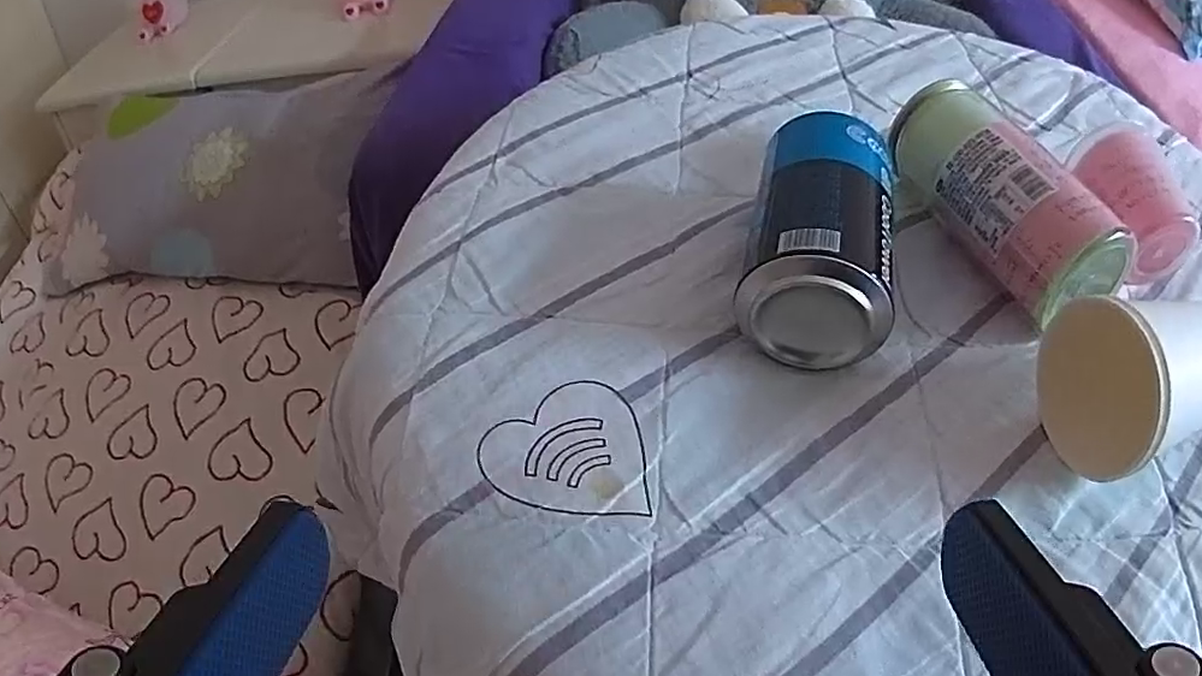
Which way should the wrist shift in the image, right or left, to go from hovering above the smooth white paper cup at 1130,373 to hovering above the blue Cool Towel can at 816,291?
Left.
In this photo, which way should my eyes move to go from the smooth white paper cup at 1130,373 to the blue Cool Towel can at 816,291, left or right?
Left.
